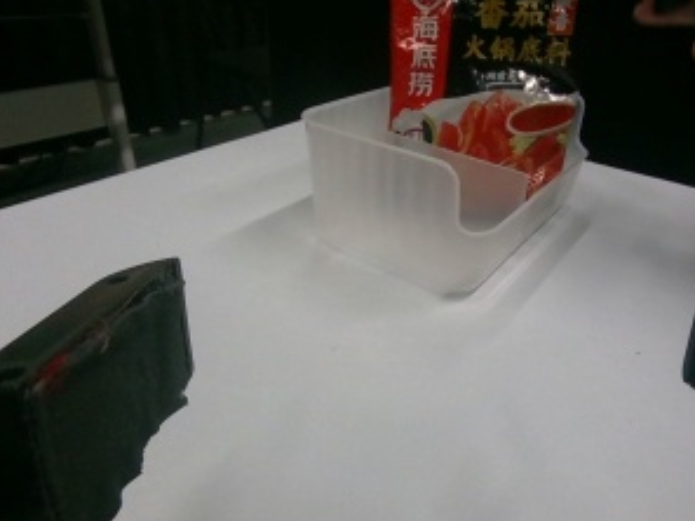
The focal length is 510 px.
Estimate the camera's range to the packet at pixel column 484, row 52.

367 millimeters

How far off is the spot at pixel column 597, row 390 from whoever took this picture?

258 millimeters

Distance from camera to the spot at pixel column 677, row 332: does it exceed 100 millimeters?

Yes

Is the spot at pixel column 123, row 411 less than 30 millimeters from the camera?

No

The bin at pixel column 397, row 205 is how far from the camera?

308 millimeters

